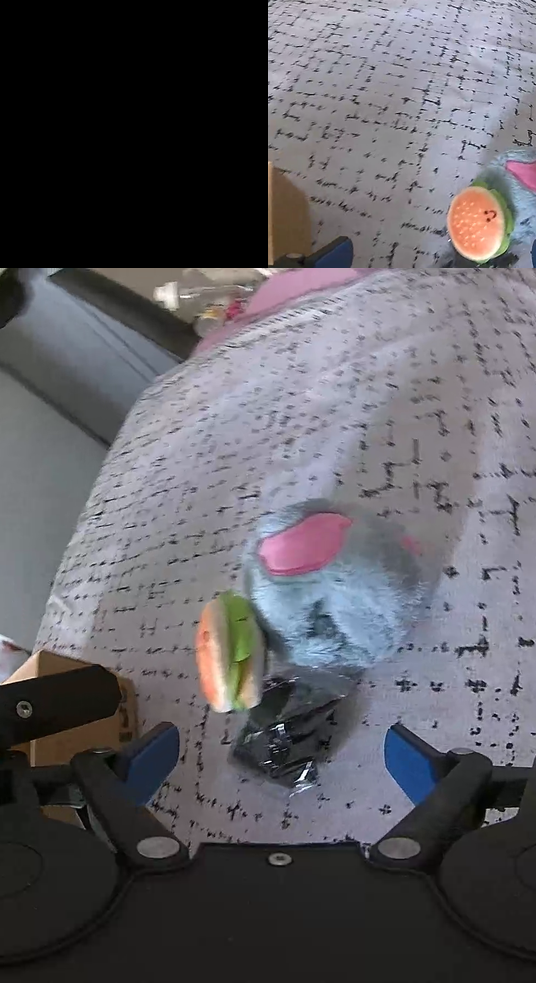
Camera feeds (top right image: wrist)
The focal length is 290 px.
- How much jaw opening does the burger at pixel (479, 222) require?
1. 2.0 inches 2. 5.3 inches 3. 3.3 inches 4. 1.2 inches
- 1
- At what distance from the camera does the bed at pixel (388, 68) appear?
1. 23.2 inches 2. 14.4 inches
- 2
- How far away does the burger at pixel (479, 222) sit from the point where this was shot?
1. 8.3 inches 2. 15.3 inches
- 1
